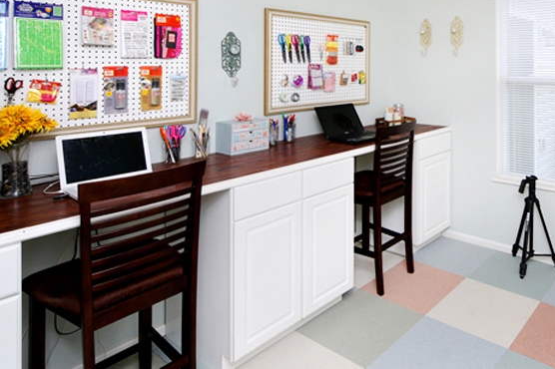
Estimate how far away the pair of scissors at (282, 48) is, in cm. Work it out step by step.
Opposite edges: (282, 33), (284, 62)
Real span across the line of sight ≈ 18.7 cm
Span in pixels = √((284 − 282)² + (62 − 33)²) = 29 px
Focal length ≈ 460 px
Depth = focal length × real span / span in pixels = 460 × 18.7 / 29 = 296.6 cm
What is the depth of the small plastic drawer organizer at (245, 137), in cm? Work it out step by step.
Opposite edges: (215, 139), (268, 135)
Real span across the line of sight ≈ 29.7 cm
Span in pixels = √((268 − 215)² + (139 − 135)²) = 53 px
Depth = focal length × real span / span in pixels = 460 × 29.7 / 53 = 257.8 cm
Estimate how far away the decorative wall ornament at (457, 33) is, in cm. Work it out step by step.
Opposite edges: (456, 16), (456, 55)
Real span across the line of sight ≈ 30.8 cm
Span in pixels = 55 − 16 = 39 px
Depth = focal length × real span / span in pixels = 460 × 30.8 / 39 = 363.3 cm
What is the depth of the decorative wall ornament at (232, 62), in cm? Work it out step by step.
Opposite edges: (232, 32), (232, 86)
Real span across the line of sight ≈ 31.2 cm
Span in pixels = 86 − 32 = 54 px
Depth = focal length × real span / span in pixels = 460 × 31.2 / 54 = 265.8 cm
